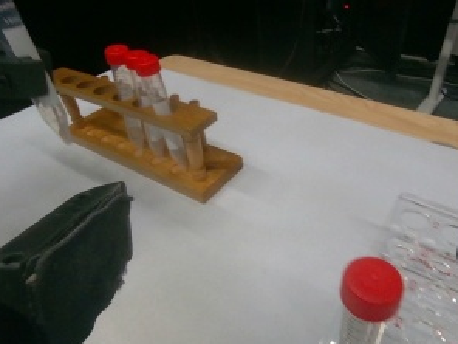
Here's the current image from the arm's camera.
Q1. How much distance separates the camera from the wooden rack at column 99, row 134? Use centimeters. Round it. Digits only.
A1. 42

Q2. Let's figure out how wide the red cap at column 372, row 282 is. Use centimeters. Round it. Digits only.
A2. 2

